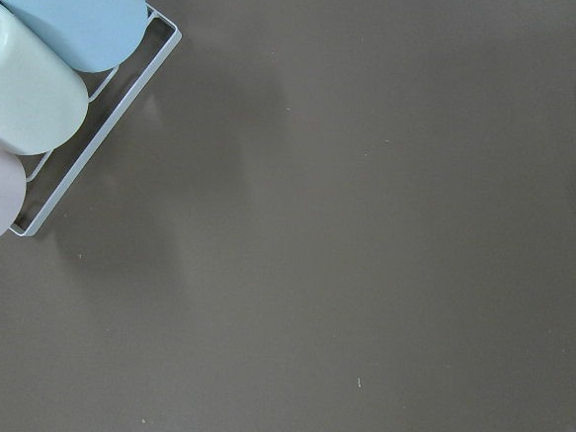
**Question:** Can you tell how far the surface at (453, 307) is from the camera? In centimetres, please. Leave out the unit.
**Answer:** 38.5

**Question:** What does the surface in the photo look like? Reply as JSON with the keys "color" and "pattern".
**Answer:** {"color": "dark grey", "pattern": "plain"}

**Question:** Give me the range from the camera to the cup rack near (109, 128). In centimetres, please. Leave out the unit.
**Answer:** 39.9

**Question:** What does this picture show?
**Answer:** Pale blue, pale green and pinkish cup-like objects sit in a light grey rack at the upper left of a mostly empty dark grey surface.

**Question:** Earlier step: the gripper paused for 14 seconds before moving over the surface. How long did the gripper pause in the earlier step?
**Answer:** It paused for 14 seconds.

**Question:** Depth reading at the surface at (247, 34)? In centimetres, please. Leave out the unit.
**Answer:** 40.2

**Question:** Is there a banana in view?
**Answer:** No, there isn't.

